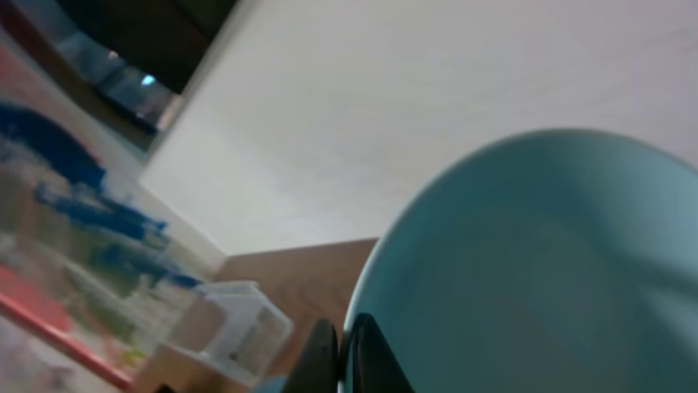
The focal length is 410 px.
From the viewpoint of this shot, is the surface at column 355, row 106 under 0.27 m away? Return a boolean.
false
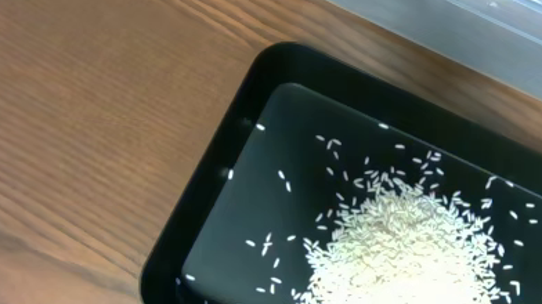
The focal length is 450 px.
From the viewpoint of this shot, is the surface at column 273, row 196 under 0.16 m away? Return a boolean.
false
